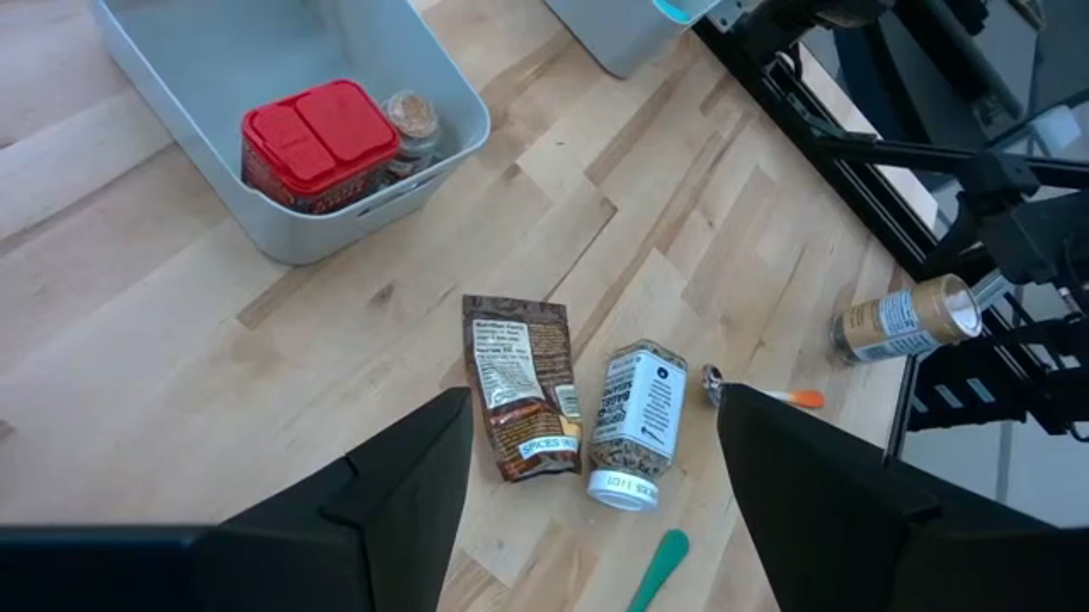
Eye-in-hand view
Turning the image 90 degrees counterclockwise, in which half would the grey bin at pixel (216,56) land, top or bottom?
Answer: Bottom.
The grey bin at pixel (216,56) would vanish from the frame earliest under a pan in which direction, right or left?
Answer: Right.
